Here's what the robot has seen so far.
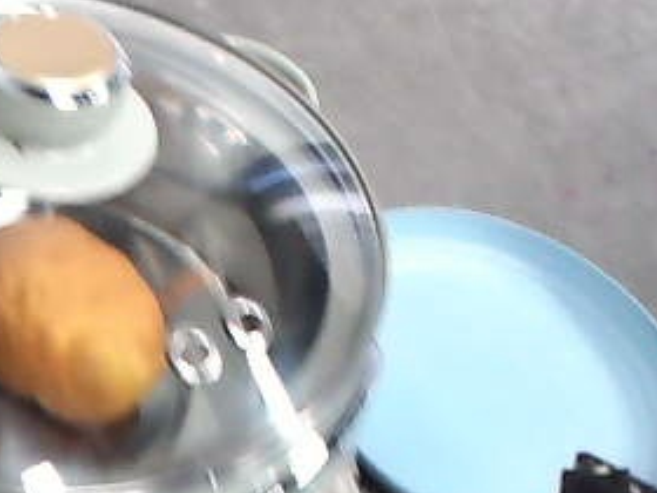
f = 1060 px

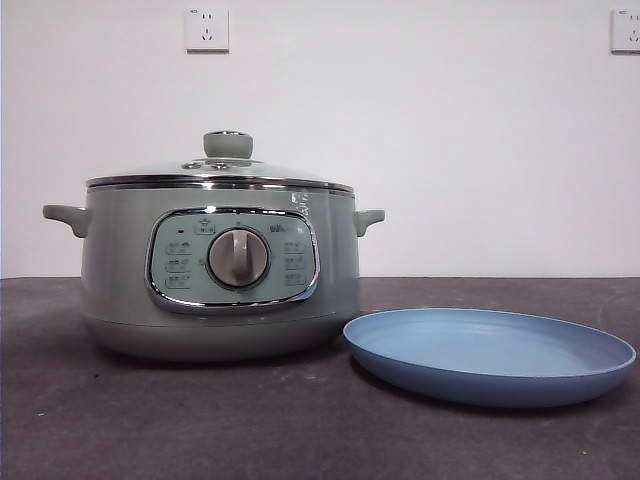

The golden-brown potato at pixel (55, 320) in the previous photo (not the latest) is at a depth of 36.0 cm.
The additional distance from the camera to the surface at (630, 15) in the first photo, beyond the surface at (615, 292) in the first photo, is 27.5 cm.
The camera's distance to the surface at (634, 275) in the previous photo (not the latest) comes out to 62.6 cm.
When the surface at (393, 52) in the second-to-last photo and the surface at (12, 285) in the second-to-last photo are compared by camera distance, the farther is the surface at (393, 52) in the second-to-last photo.
